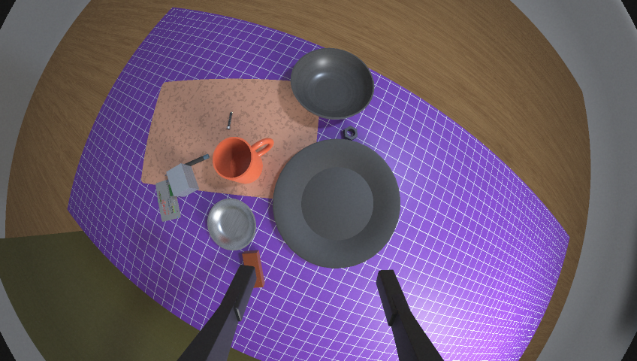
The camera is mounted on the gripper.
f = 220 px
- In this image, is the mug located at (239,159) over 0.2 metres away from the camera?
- yes
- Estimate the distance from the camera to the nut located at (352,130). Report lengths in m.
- 0.431 metres
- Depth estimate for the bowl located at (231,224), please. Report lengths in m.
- 0.399 metres
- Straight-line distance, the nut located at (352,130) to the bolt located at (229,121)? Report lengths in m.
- 0.252 metres
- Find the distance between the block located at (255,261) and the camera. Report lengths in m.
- 0.377 metres
